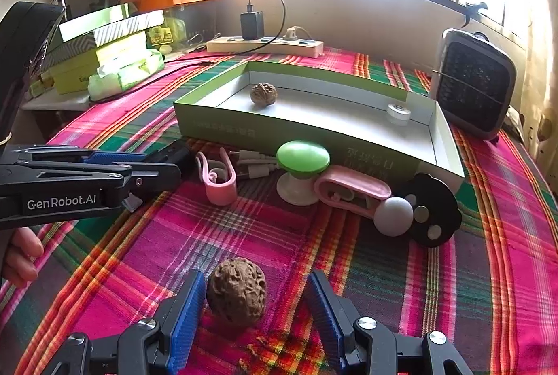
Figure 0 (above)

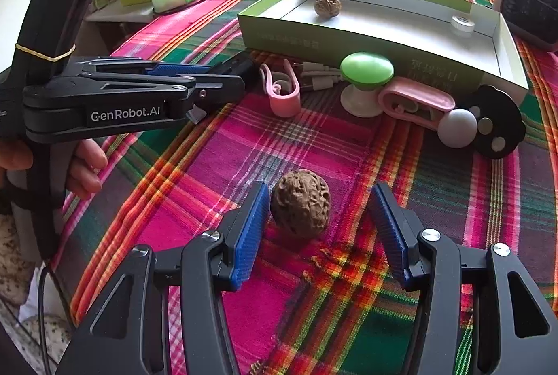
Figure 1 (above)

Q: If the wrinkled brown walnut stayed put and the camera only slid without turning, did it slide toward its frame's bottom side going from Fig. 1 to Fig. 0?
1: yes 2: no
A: 2
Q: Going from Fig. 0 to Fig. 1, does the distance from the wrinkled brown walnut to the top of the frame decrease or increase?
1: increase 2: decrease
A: 2
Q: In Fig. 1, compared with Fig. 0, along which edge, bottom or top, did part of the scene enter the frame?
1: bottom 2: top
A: 1
